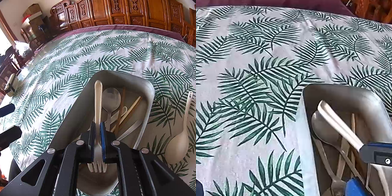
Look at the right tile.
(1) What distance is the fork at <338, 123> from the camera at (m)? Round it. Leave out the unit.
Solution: 0.24
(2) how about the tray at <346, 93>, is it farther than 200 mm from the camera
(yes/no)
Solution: yes
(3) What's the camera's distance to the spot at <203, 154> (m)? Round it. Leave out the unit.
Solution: 0.23
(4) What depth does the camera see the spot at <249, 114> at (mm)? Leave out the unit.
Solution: 293
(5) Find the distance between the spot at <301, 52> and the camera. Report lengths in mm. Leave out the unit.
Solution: 440
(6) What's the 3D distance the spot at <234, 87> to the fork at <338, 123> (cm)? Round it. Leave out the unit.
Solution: 18
